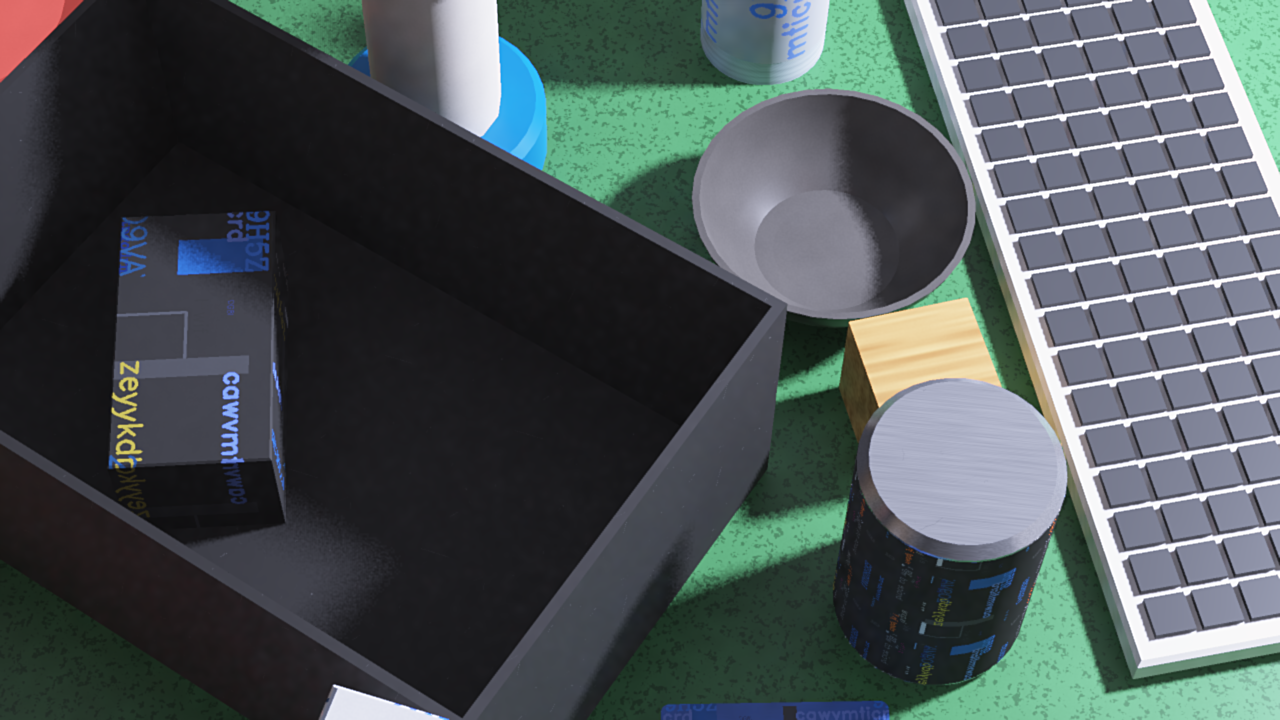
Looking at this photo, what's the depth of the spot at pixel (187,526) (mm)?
about 965 millimetres
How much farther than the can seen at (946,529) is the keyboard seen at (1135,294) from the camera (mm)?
about 169 millimetres
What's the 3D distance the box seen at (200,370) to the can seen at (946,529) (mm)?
about 295 millimetres
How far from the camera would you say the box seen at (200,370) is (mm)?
about 946 millimetres
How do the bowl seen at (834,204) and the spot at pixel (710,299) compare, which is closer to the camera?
the spot at pixel (710,299)
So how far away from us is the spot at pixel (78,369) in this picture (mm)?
about 1005 millimetres
